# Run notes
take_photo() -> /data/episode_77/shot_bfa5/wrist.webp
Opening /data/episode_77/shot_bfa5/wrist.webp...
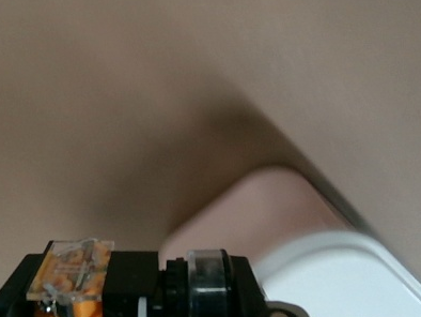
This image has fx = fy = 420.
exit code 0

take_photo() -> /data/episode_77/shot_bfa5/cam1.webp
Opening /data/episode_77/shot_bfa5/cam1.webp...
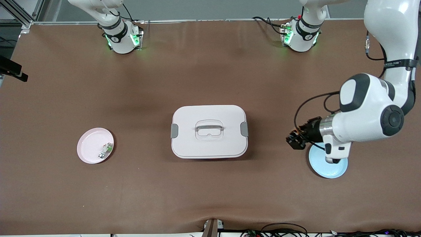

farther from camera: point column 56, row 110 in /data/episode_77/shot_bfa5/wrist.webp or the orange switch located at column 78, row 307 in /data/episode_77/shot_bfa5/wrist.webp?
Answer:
point column 56, row 110 in /data/episode_77/shot_bfa5/wrist.webp
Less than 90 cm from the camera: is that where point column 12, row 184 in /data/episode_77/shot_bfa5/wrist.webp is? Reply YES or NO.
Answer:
YES.
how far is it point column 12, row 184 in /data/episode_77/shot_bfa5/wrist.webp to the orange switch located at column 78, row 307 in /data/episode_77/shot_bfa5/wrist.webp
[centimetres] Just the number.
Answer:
33.4
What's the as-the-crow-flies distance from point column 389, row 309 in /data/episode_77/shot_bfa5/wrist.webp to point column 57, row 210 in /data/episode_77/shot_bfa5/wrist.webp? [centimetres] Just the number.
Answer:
32.6
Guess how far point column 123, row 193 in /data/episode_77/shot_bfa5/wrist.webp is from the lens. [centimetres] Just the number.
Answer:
44.4
